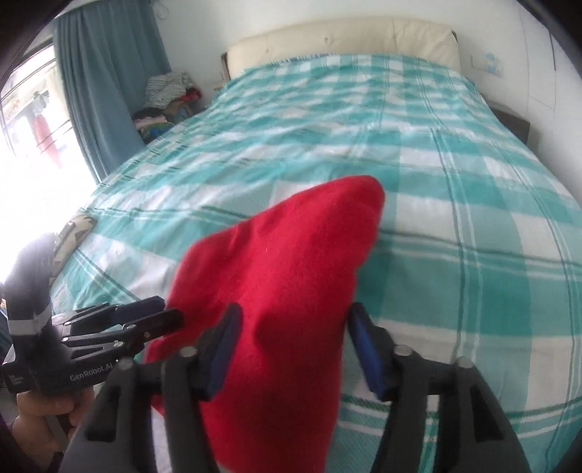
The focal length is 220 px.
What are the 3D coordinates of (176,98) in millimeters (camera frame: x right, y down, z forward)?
(-1100, -1437, 1531)

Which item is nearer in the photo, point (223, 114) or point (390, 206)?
point (390, 206)

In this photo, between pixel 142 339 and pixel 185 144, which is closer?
pixel 142 339

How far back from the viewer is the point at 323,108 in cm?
65.9

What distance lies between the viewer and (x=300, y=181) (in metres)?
0.328

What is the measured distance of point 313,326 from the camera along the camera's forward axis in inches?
4.53

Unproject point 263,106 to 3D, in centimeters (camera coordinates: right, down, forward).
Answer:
(-13.4, -65.0, 85.2)

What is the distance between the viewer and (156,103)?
146.8 centimetres

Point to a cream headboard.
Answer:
[346, 40]

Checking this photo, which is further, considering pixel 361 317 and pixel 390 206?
pixel 390 206

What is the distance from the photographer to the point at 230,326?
0.325 feet

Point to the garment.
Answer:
[284,284]

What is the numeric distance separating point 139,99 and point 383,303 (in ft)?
8.221

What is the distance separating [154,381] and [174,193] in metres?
0.443

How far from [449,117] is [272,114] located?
0.597 meters

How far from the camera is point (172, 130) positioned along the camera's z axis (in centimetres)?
107.2

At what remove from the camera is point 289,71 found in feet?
3.357

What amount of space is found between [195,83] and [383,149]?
7.327 feet

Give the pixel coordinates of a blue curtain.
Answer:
(109,91)

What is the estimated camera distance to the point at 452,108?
1.708 feet
